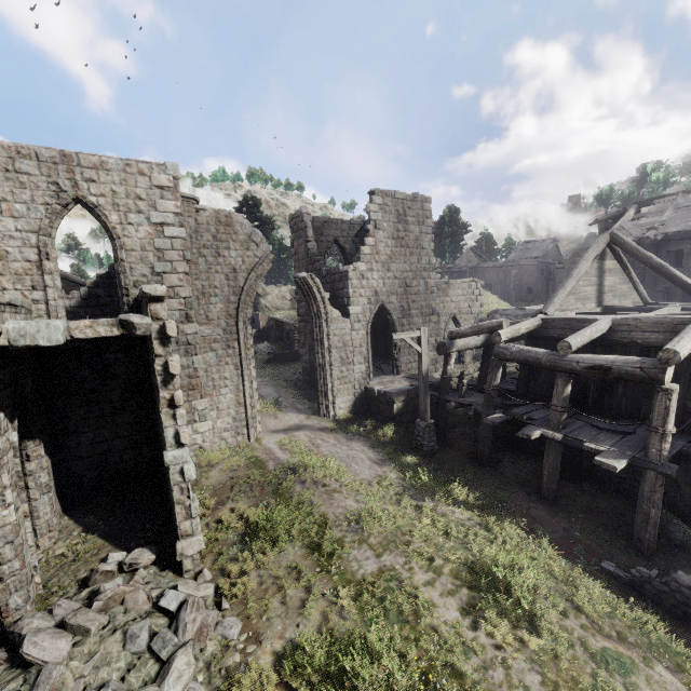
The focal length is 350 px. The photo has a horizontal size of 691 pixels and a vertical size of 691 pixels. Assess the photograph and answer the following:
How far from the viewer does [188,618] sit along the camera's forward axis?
21.0 ft

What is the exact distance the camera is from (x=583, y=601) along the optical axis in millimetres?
6934

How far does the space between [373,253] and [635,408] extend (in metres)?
12.1

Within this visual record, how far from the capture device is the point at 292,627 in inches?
267

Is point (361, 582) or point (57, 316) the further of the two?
point (57, 316)

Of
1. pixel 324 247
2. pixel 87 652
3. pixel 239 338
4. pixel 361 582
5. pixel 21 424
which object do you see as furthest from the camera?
pixel 324 247

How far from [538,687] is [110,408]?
12.9m

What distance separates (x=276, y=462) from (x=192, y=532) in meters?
4.73

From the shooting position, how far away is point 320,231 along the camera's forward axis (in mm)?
21938

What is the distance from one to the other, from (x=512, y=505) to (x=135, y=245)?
14.5m

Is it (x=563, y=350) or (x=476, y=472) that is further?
(x=476, y=472)

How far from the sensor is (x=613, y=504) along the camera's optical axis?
10.2m

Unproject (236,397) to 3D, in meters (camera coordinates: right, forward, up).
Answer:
(-4.42, 14.06, -2.13)

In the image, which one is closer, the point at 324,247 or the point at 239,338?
the point at 239,338

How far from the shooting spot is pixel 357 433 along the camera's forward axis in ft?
48.3

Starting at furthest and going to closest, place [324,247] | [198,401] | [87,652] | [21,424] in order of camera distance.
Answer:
[324,247]
[198,401]
[21,424]
[87,652]

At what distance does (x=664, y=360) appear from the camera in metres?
7.76

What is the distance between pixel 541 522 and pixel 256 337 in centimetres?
3002

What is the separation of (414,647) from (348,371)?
11.6 m

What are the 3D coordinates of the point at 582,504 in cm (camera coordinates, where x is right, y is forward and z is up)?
(689, 1005, -463)

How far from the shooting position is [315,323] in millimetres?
16062

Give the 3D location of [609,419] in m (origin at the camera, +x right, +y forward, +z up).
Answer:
(8.05, 10.54, -2.26)

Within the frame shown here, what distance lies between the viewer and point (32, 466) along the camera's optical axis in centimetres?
894
